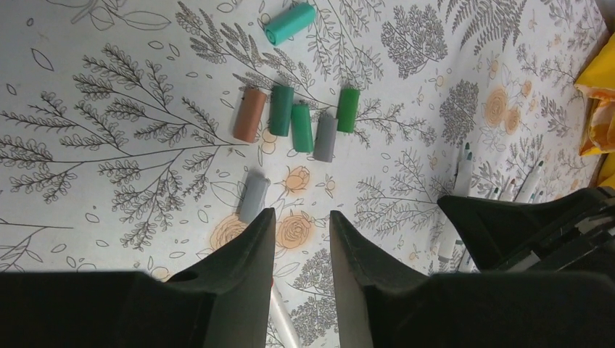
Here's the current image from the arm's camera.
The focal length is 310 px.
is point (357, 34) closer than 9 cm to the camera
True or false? False.
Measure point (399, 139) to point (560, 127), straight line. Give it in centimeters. 30.2 cm.
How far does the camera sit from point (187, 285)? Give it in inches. 2.6 in.
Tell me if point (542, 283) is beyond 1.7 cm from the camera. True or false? True.
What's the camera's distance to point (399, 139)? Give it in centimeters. 26.0 cm.
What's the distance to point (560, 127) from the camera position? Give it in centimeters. 41.0 cm.
